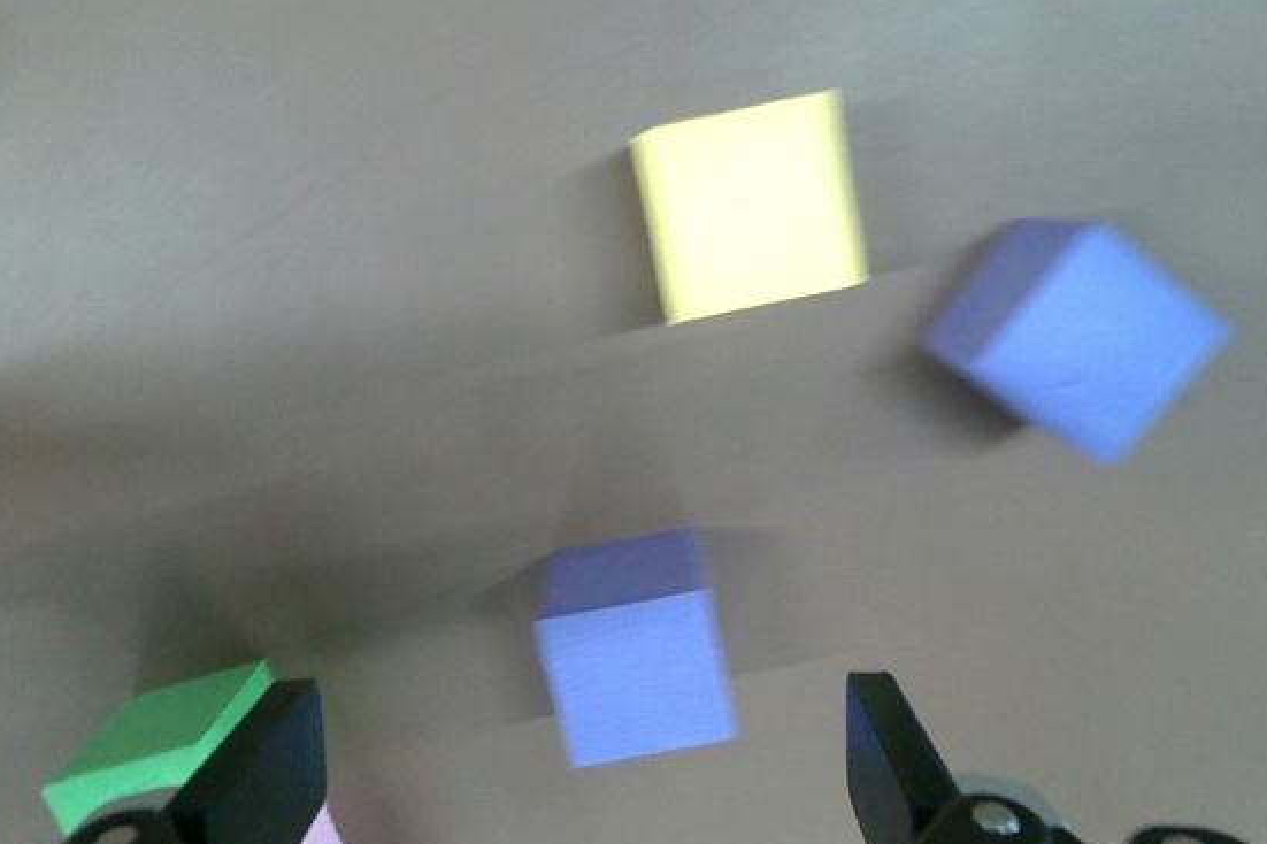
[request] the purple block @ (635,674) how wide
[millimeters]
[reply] ~64 mm.
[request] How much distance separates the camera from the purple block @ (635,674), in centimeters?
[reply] ~31.8 cm.
